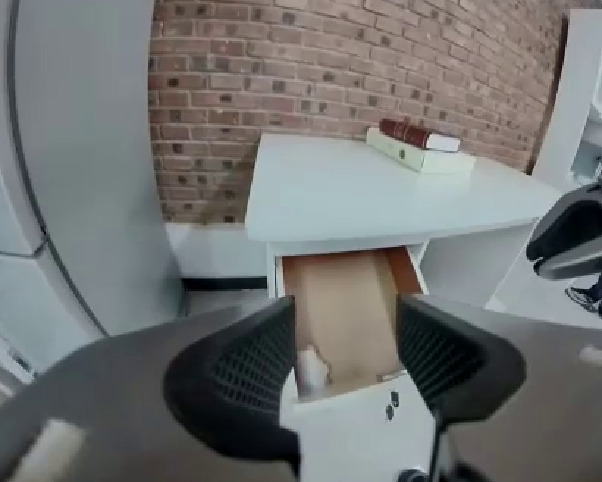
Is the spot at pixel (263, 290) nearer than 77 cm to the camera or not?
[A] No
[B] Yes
[A]

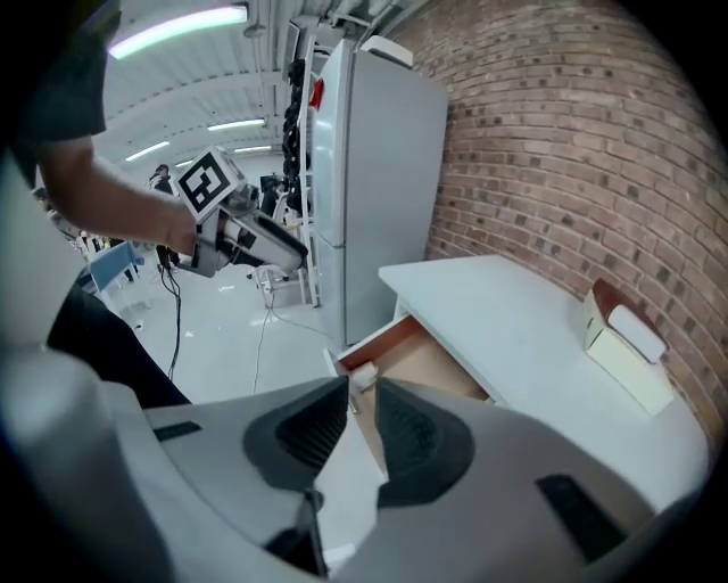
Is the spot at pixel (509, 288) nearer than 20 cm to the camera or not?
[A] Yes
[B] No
[B]

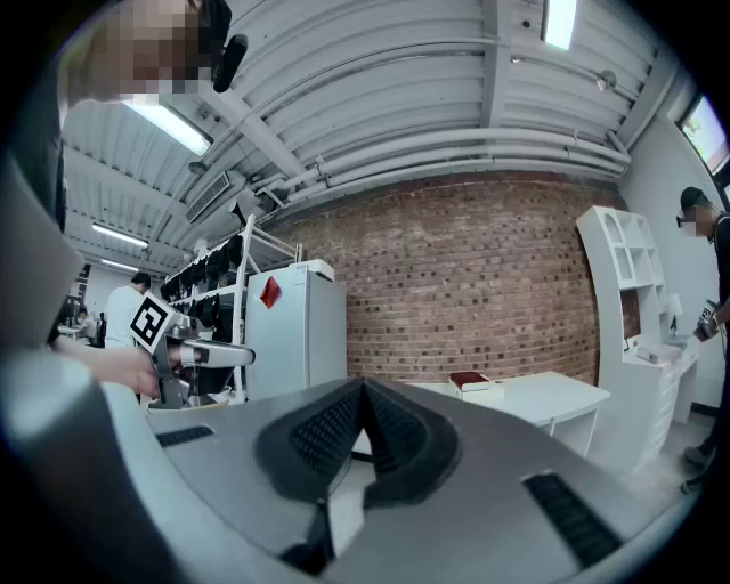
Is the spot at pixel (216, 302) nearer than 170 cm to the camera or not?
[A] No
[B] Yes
[B]

